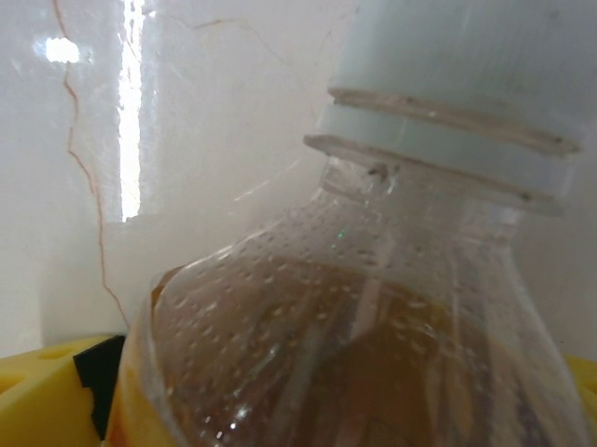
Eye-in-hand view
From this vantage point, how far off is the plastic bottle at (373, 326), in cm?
About 5.9 centimeters
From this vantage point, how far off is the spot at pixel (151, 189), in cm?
About 7.2 centimeters
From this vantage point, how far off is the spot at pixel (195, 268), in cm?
About 7.1 centimeters
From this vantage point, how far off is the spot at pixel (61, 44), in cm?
About 6.5 centimeters
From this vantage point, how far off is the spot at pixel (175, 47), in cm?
About 6.5 centimeters
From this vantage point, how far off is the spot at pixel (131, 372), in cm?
About 5.8 centimeters
